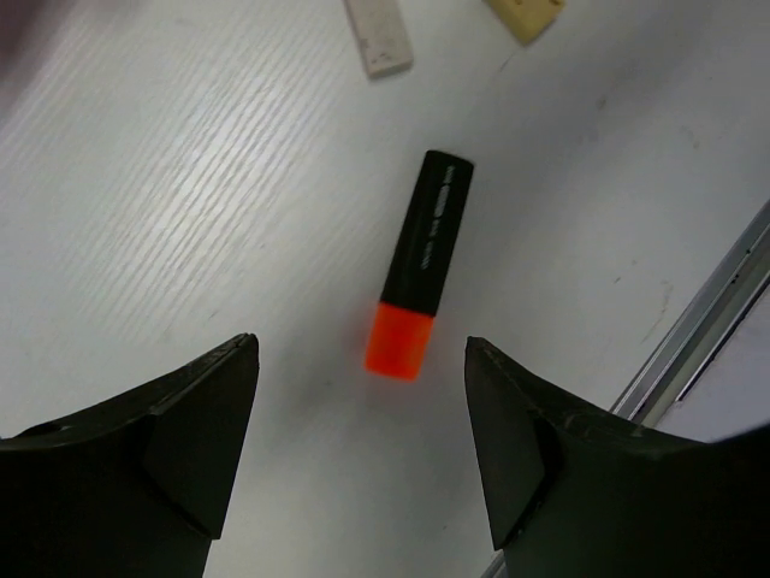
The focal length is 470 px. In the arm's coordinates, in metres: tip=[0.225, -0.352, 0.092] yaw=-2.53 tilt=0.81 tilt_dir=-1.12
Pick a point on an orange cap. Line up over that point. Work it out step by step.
Orange cap: at (400, 337)
Spot straight below the gripper: (339, 314)
Offset right in the image ≈ 0.026 m
Offset up in the image ≈ -0.010 m
Image right, in the arm's axes = (cos(yaw), sin(yaw)) = (cos(-2.53), sin(-2.53)) = (-0.819, -0.574)
Image up, in the arm's axes = (-sin(yaw), cos(yaw)) = (0.574, -0.819)
Move = offset right × image right + offset up × image up = 0.026 × (-0.819, -0.574) + (-0.010) × (0.574, -0.819) = (-0.027, -0.007) m
Target = tip + move = (0.225, -0.352) + (-0.027, -0.007) = (0.198, -0.359) m
Length of the move = √((-0.027)² + (-0.007)²) = 0.028 m
Lined up to begin with (within 0.02 m)? 0.028 ≥ 0.02, so no
